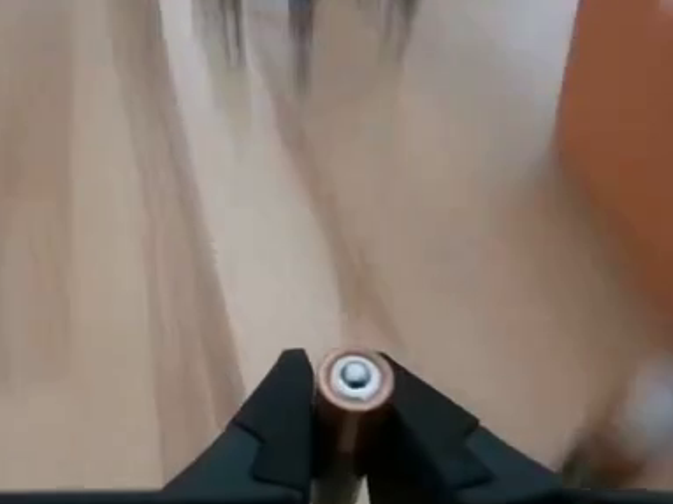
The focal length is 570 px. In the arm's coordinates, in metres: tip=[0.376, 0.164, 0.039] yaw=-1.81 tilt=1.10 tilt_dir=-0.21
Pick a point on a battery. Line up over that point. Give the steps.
Battery: at (352, 381)
Spot straight below the gripper: (338, 474)
Error right in the image ≈ 0.001 m
Error up in the image ≈ -0.015 m, after correcting for the viewing angle (in raw pixels, the point is above the landing spot)
Image right, in the arm's axes = (cos(yaw), sin(yaw)) = (cos(-1.81), sin(-1.81)) = (-0.237, -0.972)
Image up, in the arm's axes = (-sin(yaw), cos(yaw)) = (0.972, -0.237)
Move = error right × image right + error up × image up = 0.001 × (-0.237, -0.972) + (-0.015) × (0.972, -0.237) = (-0.015, 0.003) m
Target = tip + move = (0.376, 0.164) + (-0.015, 0.003) = (0.361, 0.167) m
Distance to move = √((-0.015)² + 0.003²) = 0.015 m
Lined up before the move (within 0.02 m)? 0.015 < 0.02, so yes
